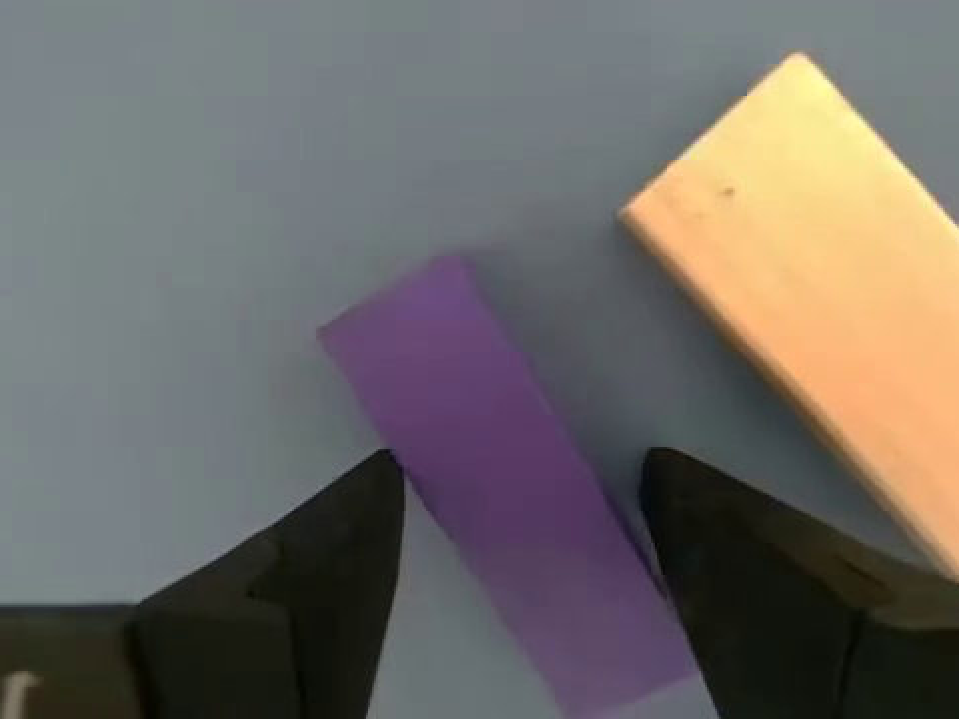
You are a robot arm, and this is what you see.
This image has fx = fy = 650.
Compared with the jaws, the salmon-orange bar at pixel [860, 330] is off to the right.
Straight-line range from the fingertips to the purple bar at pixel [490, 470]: 1.1 centimeters.
